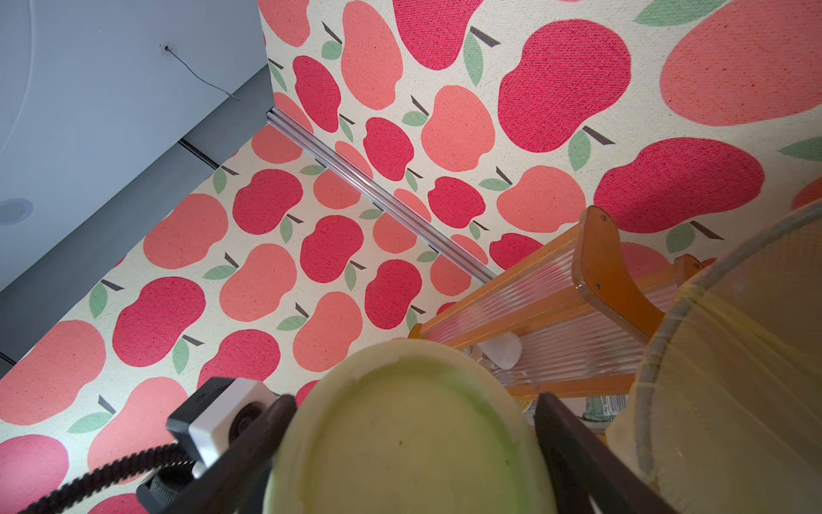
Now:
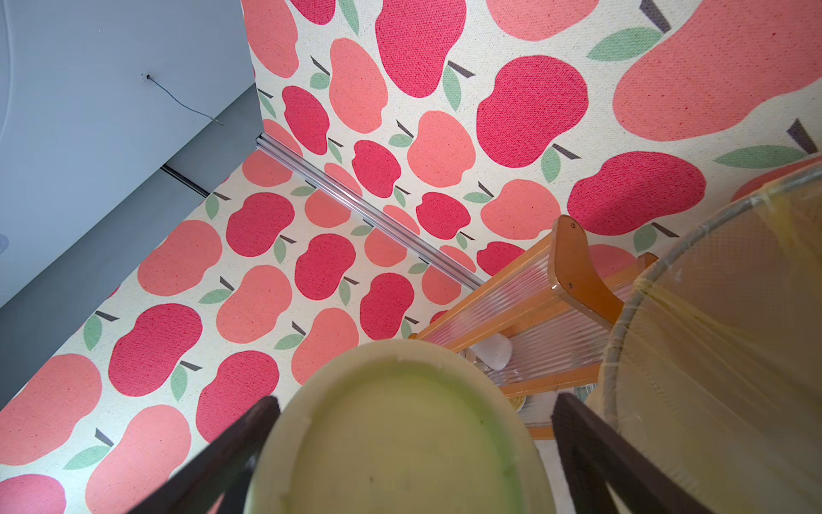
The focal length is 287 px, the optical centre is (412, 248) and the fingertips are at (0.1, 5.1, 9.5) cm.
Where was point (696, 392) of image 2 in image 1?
[751, 427]
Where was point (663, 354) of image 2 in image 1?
[712, 377]
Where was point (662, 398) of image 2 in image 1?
[708, 432]
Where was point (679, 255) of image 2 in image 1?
[743, 259]
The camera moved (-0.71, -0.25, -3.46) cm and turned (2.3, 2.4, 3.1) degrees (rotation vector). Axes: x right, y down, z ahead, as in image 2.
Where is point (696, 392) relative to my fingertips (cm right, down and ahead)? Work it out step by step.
Match in image 1: (751, 427)
Lens distortion: small
Without the rotation = (751, 427) rotated by (-2.3, -2.4, -3.1) degrees = (740, 416)
Disparity in x = 740 − 696 = 44 px
Pixels from centre = 740 − 412 = 328 px
Depth = (focal length × move right − pixels from centre × move ahead) / disparity = (287 × (-0.71) − 328 × (-3.46)) / 44 = (-203.77 − (-1134.88)) / 44 = 931.11 / 44 = 21.2 cm
Right of the camera ≈ 21.0 cm
Down from the camera ≈ 10.0 cm
Offset = (right, down, depth) − fingertips = (21.0, 10.0, 21.2) − (0.1, 5.1, 9.5) = (20.9, 4.9, 11.7) cm
Would the fingertips close on that exact spot? no
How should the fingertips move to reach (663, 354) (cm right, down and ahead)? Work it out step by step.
Match in image 1: (712, 377)
Lens distortion: small
Without the rotation = (712, 377) rotated by (-2.3, -2.4, -3.1) degrees = (699, 369)
Disparity in x = 699 − 663 = 36 px
Pixels from centre = 699 − 412 = 287 px
Depth = (focal length × move right − pixels from centre × move ahead) / disparity = (287 × (-0.71) − 287 × (-3.46)) / 36 = (-203.77 − (-993.02)) / 36 = 789.25 / 36 = 21.9 cm
Right of the camera ≈ 19.1 cm
Down from the camera ≈ 7.6 cm
Offset = (right, down, depth) − fingertips = (19.1, 7.6, 21.9) − (0.1, 5.1, 9.5) = (19.0, 2.5, 12.4) cm
Would the fingertips close on that exact spot? no
